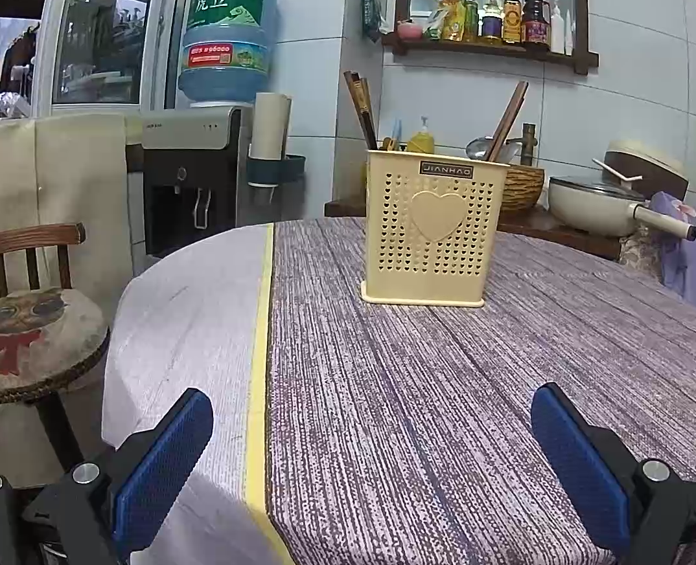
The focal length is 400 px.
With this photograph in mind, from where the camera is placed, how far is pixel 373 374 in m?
0.284

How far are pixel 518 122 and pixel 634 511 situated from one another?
1.423 meters

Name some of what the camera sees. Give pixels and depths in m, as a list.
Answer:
- round table (437, 425): 0.230 m
- cream plastic utensil holder (428, 236): 0.386 m

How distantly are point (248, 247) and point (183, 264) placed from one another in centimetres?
11.7

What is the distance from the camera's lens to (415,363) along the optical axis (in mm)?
302

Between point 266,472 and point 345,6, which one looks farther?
point 345,6

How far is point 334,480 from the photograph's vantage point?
0.609 feet

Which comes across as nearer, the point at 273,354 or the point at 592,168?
the point at 273,354

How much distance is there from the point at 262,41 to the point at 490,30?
750mm

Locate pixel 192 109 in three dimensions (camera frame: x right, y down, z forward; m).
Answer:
(-0.398, -0.432, 0.881)

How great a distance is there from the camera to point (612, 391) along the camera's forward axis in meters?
0.255

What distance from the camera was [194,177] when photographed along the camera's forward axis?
93.1 centimetres

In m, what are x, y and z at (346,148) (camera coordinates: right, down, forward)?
(-0.008, -0.403, 1.152)

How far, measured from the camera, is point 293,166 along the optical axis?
1.012 metres

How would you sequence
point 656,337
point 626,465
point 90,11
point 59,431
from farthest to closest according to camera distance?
point 90,11
point 59,431
point 656,337
point 626,465

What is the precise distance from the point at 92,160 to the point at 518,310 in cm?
101.0

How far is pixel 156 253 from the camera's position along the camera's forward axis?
106.2 centimetres

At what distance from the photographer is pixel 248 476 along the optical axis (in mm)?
183
